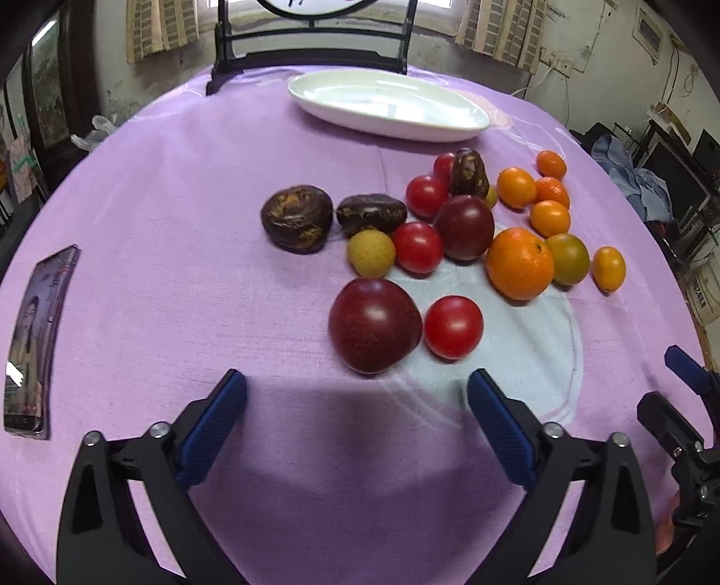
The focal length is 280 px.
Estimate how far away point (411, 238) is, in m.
0.146
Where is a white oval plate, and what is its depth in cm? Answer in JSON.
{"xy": [366, 100], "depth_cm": 30.8}
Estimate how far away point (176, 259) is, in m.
0.145
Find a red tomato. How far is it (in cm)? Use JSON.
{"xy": [453, 326], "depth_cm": 11.7}
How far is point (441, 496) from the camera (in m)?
0.094
